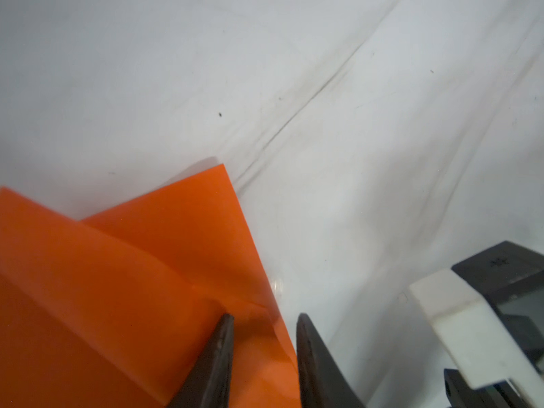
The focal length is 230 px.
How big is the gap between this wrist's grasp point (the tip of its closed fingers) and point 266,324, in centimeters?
1.0

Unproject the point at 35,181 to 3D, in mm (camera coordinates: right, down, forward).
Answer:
(-72, -6, 67)

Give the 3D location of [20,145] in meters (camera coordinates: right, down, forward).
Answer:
(-0.074, -0.016, 0.064)

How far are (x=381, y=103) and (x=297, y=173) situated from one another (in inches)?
2.81

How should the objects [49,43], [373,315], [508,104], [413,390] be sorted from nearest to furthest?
[49,43]
[373,315]
[413,390]
[508,104]

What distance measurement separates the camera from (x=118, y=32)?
0.242 feet

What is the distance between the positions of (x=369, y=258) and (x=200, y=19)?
0.138 metres

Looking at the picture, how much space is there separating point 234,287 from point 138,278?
3.7cm

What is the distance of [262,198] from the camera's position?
103 millimetres

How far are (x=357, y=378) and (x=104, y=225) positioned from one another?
0.153m

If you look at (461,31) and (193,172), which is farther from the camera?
(461,31)

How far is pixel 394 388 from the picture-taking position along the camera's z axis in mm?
156

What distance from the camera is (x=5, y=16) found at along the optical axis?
61 millimetres

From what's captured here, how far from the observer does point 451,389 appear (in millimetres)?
139

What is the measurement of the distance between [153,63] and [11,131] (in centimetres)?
4.6

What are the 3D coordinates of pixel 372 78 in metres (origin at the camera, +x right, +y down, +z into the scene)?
(0.057, -0.067, 0.131)

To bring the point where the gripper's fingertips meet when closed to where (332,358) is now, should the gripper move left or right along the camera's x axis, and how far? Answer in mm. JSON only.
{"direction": "right", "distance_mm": 22}

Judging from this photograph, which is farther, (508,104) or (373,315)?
(508,104)

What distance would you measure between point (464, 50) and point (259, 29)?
0.583ft

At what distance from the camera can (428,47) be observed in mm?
155

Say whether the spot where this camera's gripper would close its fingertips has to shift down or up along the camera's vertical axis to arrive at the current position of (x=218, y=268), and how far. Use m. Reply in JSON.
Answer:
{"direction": "up", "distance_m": 0.025}

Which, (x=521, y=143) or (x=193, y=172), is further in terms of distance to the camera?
(x=521, y=143)

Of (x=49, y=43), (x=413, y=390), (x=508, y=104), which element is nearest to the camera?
(x=49, y=43)

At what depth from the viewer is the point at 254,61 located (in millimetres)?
97

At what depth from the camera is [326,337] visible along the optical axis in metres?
0.125

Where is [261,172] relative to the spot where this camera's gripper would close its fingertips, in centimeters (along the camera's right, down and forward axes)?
(-0.1, -6.2, 0.7)

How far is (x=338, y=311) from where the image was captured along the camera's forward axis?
0.128 meters
